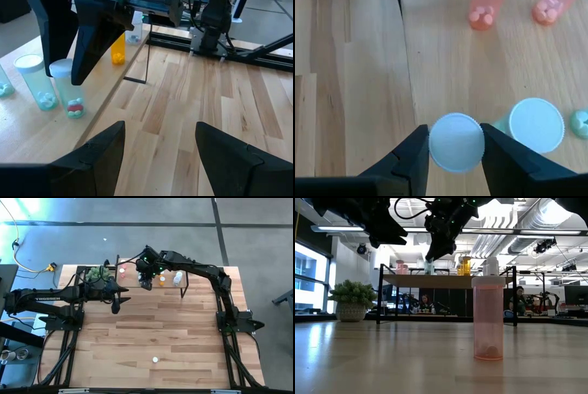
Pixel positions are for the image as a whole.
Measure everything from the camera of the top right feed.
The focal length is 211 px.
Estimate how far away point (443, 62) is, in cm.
17.5
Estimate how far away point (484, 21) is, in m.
0.179
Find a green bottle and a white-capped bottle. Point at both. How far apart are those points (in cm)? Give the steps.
Green bottle: pixel (537, 126), depth: about 9.9 cm
White-capped bottle: pixel (456, 141), depth: about 9.6 cm
Gap across the image: about 3.9 cm
Depth gap = 9.9 - 9.6 = 0.3 cm
Straight-line distance = sqrt(gap across the image^2 + depth gap^2) = sqrt(3.9^2 + 0.3^2) = 3.9 cm
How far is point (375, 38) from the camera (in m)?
0.352
